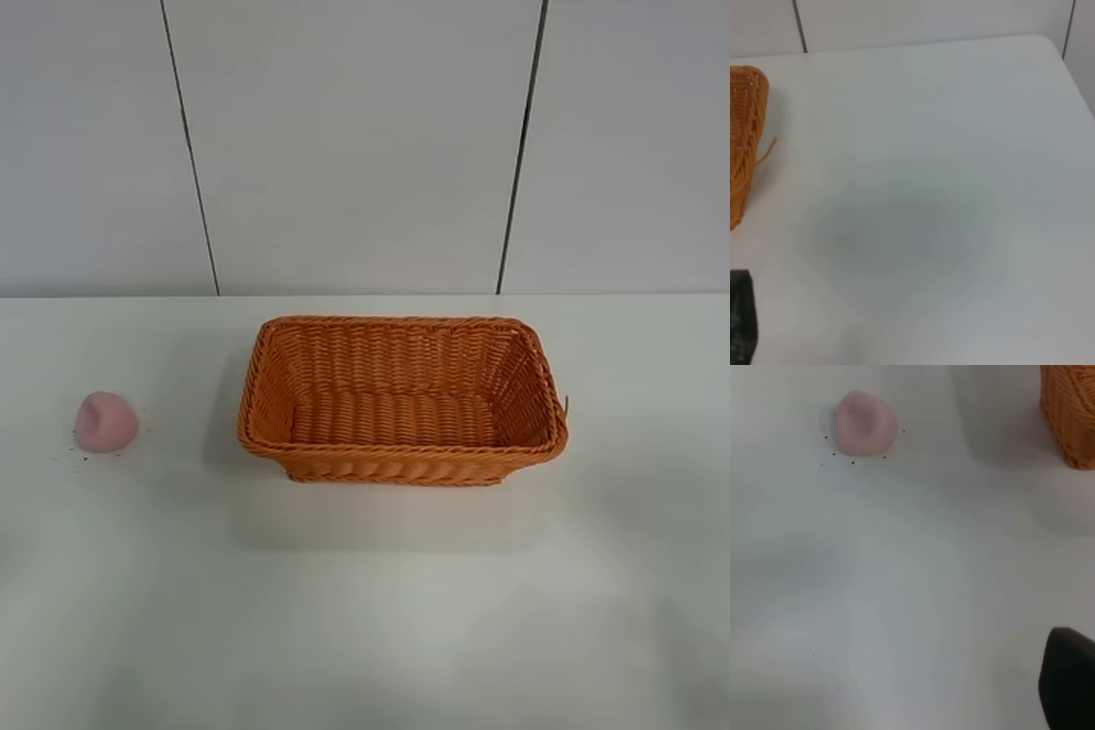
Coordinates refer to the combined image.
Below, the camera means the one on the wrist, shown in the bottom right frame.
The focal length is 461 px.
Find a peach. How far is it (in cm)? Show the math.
Location: (866, 423)
Endpoints: (835, 415), (896, 437)
Size in pixels = √((896 − 835)² + (437 − 415)²) = 65 px
Physical size ≈ 6.9 cm
Depth = focal length × physical size / size in pixels = 461 × 6.9 / 65 = 48.9 cm
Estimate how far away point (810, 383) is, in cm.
55.1
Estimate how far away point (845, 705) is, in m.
0.354
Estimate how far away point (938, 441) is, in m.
0.502
